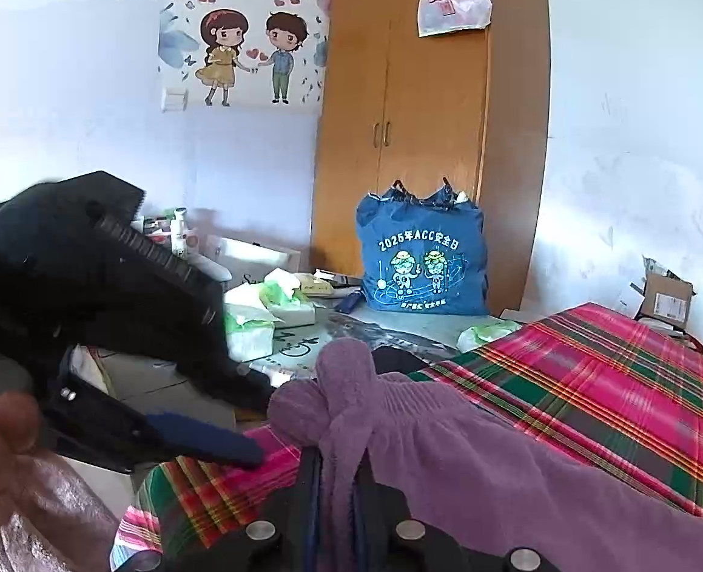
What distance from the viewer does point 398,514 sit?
7.7 centimetres

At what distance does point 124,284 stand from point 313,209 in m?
1.59

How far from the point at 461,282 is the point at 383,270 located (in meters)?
0.17

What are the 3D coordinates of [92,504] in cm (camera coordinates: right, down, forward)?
(-37.5, 29.3, 36.6)

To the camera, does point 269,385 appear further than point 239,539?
Yes

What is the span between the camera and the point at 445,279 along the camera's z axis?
750mm

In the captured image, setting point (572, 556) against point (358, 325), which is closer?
point (572, 556)

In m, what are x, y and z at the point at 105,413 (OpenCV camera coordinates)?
(-0.104, 0.049, 0.125)

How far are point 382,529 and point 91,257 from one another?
10.7 centimetres

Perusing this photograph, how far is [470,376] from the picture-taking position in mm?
290

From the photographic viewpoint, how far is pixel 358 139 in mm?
1376

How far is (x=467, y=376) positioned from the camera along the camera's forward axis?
0.959 ft

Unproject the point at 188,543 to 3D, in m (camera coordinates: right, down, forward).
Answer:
(-0.073, 0.111, 0.124)

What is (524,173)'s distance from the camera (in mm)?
1240

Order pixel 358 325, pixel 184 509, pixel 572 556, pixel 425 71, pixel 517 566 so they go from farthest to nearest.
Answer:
1. pixel 425 71
2. pixel 358 325
3. pixel 184 509
4. pixel 572 556
5. pixel 517 566

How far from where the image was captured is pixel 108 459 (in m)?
0.13

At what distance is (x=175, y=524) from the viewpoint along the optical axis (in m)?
0.13

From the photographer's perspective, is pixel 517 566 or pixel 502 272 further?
pixel 502 272

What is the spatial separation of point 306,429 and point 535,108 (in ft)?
4.97

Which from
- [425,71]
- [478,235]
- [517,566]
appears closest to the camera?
[517,566]

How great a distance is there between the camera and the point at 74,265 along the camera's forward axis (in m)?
0.09

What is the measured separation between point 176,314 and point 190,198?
53.35 inches

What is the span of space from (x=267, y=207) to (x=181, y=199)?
0.37 m
